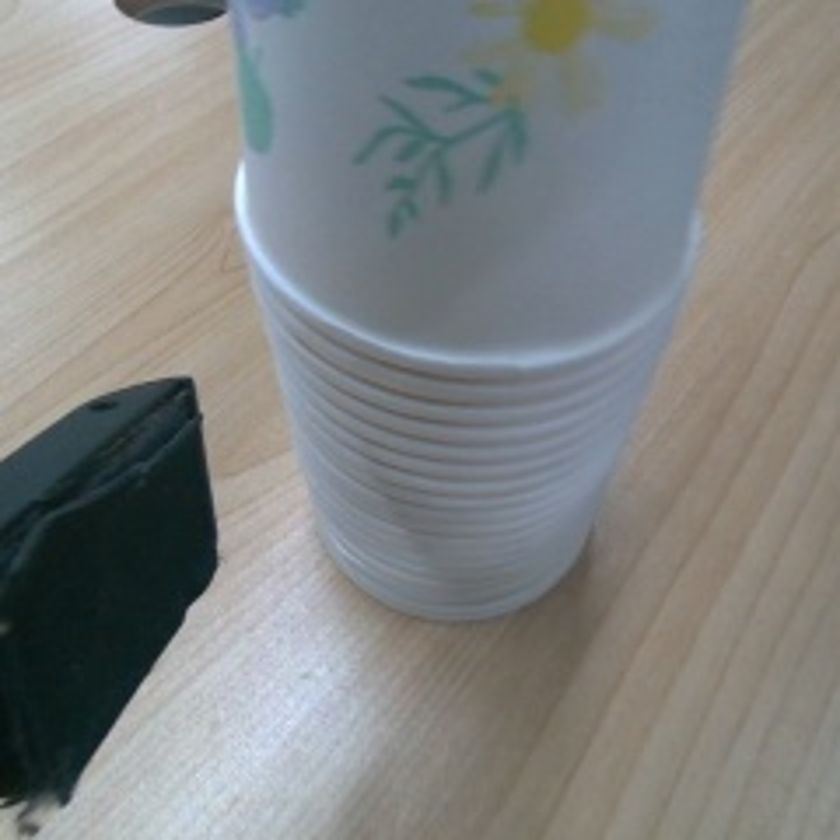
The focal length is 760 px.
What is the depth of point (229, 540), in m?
0.19
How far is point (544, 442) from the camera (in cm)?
12.2
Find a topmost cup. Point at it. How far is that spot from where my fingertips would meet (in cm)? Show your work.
Where the fingertips would meet: at (585, 434), depth ≈ 11.2 cm
Topmost cup: at (477, 131), depth ≈ 7.8 cm
Forward = object depth - fingertip depth = 7.8 - 11.2 = -3.4 cm
Right of the fingertips ≈ -1.4 cm
Down from the fingertips ≈ -3.2 cm
Distance = sqrt(forward^2 + right^2 + down^2) = sqrt((-3.4)^2 + (-1.4)^2 + (-3.2)^2) = 4.9 cm
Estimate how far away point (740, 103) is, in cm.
31.6
